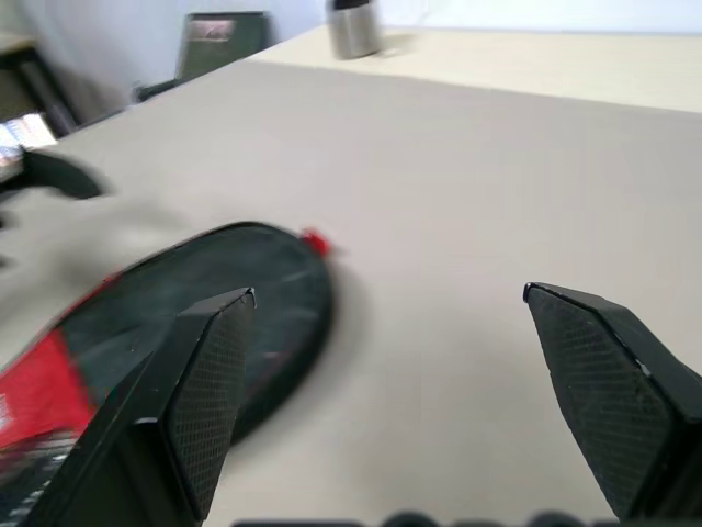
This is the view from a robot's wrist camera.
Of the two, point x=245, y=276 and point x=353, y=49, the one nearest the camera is point x=245, y=276.
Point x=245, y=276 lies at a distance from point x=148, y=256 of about 9.3 centimeters.
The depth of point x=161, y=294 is 29.4 centimeters.
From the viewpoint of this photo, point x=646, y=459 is 6.3 centimeters away.
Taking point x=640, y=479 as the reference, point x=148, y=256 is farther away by 26.3 centimeters.
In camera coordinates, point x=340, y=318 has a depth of 25.9 centimeters.
